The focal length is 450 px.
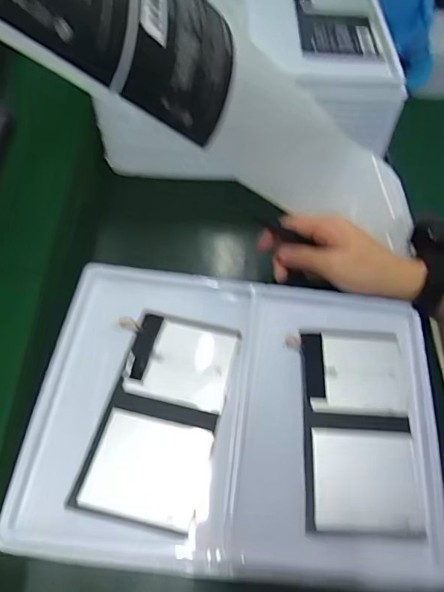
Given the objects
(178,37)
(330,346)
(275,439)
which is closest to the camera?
(178,37)

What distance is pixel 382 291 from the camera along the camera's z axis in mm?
420

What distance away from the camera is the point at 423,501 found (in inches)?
12.74

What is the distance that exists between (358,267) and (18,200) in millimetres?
335

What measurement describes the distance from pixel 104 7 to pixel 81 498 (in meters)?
0.297

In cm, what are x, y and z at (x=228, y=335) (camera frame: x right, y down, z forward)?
(0.6, 3.7, 40.4)

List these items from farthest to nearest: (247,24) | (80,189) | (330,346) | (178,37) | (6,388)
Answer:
(247,24) → (6,388) → (80,189) → (330,346) → (178,37)

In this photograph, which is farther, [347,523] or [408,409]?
[408,409]

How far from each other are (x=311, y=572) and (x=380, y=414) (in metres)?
0.138

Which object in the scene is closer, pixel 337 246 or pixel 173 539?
pixel 173 539

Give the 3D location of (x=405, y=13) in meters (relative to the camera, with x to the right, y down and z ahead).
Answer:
(0.425, -0.646, 1.062)

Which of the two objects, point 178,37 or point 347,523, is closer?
point 178,37

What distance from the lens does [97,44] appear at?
0.608 ft

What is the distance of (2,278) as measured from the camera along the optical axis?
499mm

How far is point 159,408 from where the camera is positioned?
0.364 meters

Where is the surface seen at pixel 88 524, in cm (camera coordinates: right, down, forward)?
(-9.4, 16.2, 30.8)

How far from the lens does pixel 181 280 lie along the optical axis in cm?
43.4

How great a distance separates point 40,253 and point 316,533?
389mm

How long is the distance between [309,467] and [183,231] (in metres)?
0.294

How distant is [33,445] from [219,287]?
208 millimetres

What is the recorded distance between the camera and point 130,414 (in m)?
0.356

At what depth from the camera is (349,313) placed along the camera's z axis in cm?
41.7

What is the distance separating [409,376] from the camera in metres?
0.389
